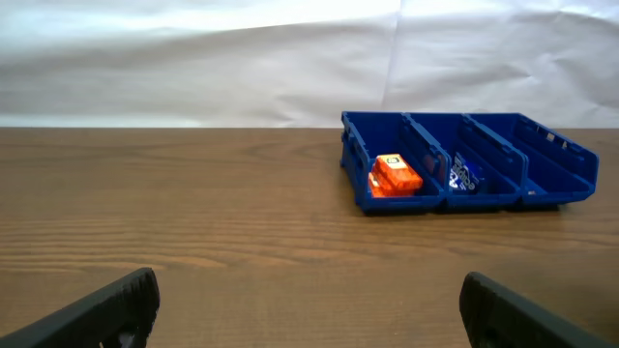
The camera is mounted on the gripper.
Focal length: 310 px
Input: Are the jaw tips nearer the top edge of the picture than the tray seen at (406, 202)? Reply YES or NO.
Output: NO.
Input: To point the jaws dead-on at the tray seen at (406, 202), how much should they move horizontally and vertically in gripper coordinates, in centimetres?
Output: To center the tray seen at (406, 202) on the tool axis, the gripper moves 10.8 centimetres to the right and 12.3 centimetres down.
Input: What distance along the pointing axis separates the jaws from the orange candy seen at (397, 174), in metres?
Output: Roughly 0.287 metres.
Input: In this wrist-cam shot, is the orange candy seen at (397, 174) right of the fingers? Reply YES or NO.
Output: YES
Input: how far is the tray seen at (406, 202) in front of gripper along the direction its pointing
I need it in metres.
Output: About 0.257 metres along the axis.
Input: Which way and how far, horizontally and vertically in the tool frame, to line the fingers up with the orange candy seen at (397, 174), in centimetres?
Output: Go 9.9 centimetres to the right and 10.1 centimetres down.
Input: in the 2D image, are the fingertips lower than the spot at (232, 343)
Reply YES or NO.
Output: NO.
